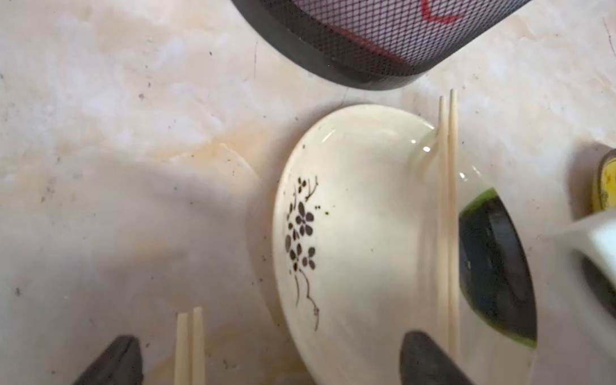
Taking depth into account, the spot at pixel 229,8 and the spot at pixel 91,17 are 7.5 centimetres apart.
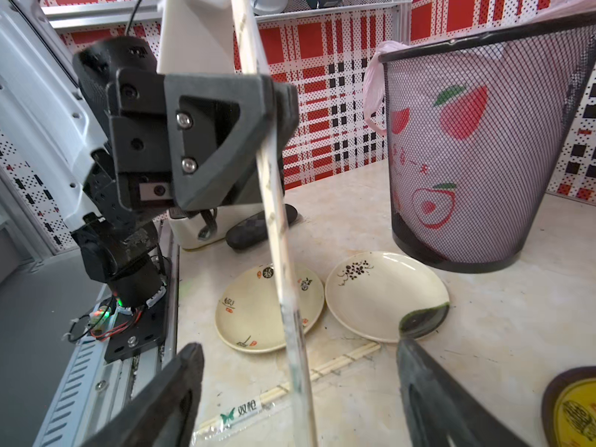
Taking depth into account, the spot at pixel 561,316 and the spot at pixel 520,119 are 21.1 centimetres apart.
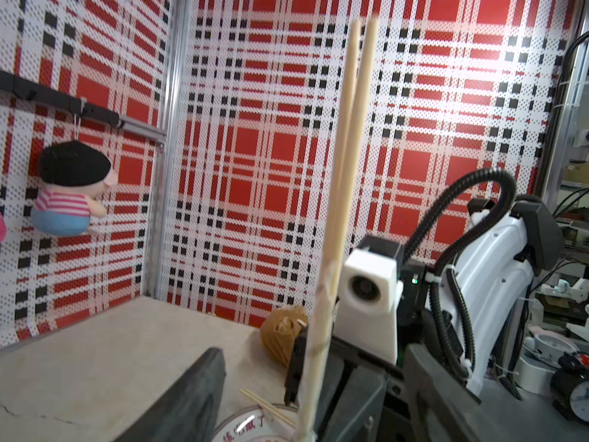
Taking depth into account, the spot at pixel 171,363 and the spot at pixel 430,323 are 49.3 centimetres apart.
